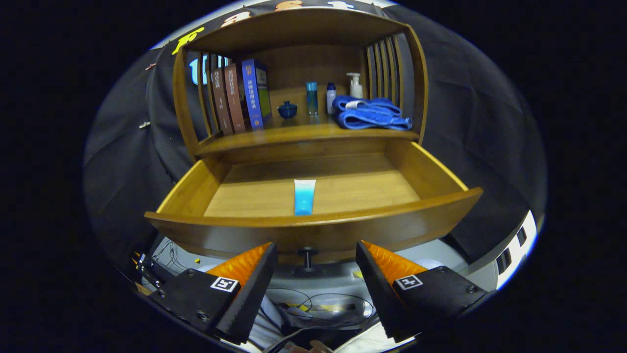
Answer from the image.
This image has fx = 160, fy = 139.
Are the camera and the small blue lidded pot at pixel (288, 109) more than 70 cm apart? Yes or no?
No
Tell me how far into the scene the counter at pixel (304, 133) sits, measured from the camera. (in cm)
35.1 cm
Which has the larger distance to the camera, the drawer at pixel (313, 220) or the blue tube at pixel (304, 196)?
The blue tube
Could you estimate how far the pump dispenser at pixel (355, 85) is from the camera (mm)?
460 mm
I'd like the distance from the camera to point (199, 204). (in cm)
29.9 cm
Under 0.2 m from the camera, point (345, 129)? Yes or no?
No
